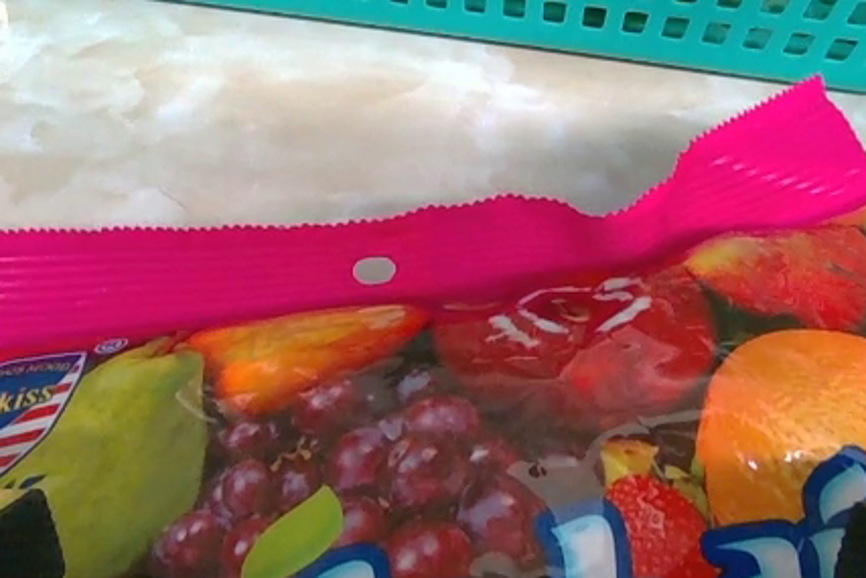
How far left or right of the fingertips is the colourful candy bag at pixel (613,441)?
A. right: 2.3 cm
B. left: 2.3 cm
A

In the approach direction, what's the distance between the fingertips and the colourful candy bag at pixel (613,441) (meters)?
0.019 m.

